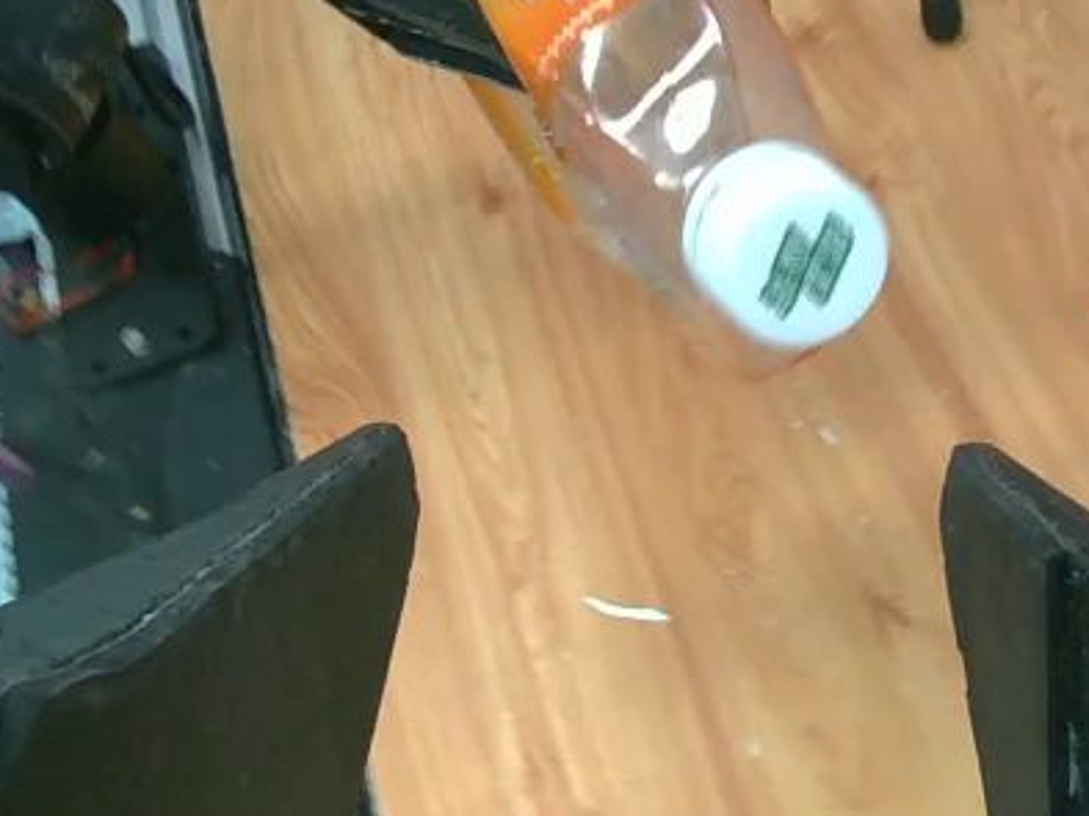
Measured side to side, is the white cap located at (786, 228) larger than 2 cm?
Yes
